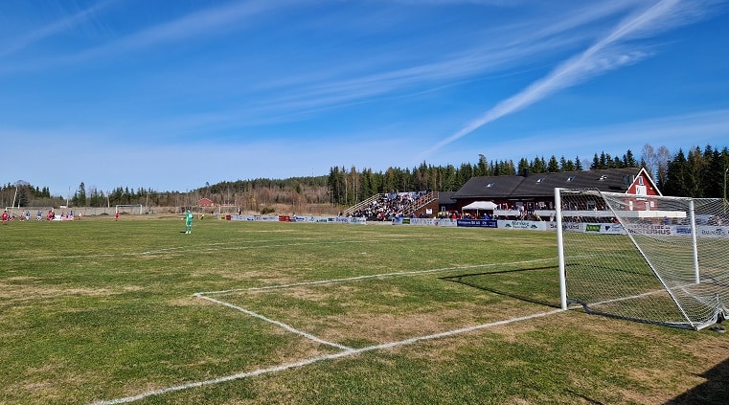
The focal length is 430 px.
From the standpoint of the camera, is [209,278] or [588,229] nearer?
[209,278]

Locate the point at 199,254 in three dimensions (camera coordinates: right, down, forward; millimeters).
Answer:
(-7432, 2338, 19351)

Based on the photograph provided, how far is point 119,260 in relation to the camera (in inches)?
648

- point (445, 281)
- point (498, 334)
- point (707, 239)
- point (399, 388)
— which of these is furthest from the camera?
point (707, 239)

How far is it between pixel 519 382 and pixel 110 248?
21875 millimetres

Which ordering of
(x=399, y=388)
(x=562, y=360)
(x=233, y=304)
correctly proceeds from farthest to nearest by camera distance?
(x=233, y=304) → (x=562, y=360) → (x=399, y=388)

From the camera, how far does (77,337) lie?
675cm

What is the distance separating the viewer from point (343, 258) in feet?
60.0

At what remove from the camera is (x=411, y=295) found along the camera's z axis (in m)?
10.5

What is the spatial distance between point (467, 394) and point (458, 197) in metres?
63.5

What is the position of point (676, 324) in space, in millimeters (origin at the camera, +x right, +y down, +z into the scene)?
(5637, 2200, 7837)

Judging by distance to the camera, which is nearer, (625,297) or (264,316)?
(264,316)

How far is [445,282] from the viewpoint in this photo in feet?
40.3

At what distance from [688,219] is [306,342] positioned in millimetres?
13770

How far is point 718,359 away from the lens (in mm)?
6116

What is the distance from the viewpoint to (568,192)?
10.0m

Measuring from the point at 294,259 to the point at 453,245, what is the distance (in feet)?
34.5

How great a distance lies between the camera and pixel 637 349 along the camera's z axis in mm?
6544

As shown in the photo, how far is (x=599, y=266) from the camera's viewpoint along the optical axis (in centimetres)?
1630

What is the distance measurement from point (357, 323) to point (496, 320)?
2.65 metres

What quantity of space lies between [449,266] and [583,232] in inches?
1067

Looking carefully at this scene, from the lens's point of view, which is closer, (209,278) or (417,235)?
(209,278)

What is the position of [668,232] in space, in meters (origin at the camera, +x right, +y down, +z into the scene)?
(11.65, 1.15, 16.68)
